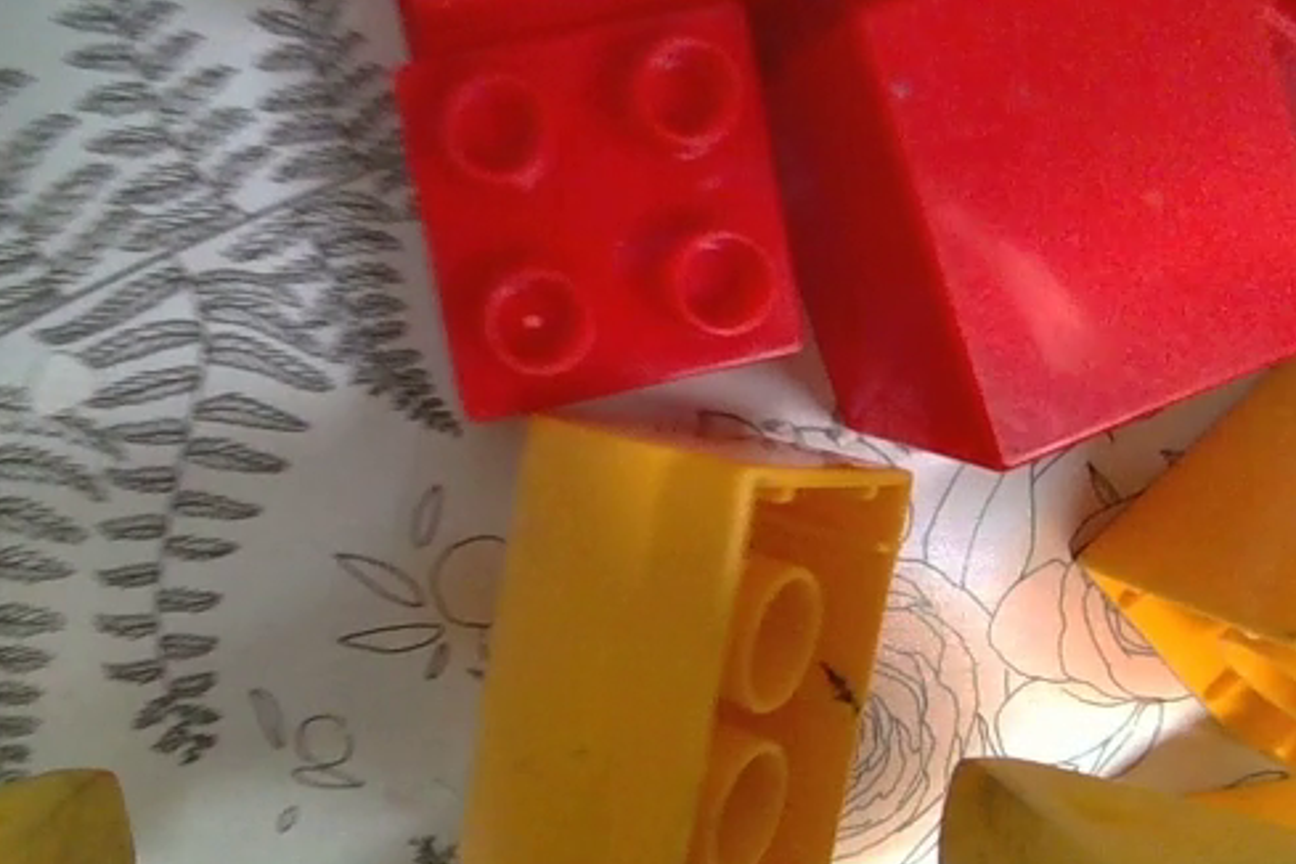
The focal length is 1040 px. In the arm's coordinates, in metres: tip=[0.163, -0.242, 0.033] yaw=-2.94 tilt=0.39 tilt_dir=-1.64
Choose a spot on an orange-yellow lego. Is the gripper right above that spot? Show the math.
Orange-yellow lego: at (679, 724)
Spot straight below the gripper: (534, 811)
Gap right in the image ~ 0.011 m
Gap up in the image ~ 0.012 m
Image right, in the arm's axes = (cos(yaw), sin(yaw)) = (cos(-2.94), sin(-2.94)) = (-0.980, -0.200)
Image up, in the arm's axes = (-sin(yaw), cos(yaw)) = (0.200, -0.980)
Move = gap right * image right + gap up * image up = 0.011 * (-0.980, -0.200) + 0.012 * (0.200, -0.980) = (-0.008, -0.014) m
Target = tip + move = (0.163, -0.242) + (-0.008, -0.014) = (0.155, -0.256) m
Distance to move = sqrt((-0.008)**2 + (-0.014)**2) = 0.016 m
Lined up (within 0.02 m)? 0.016 < 0.02, so yes
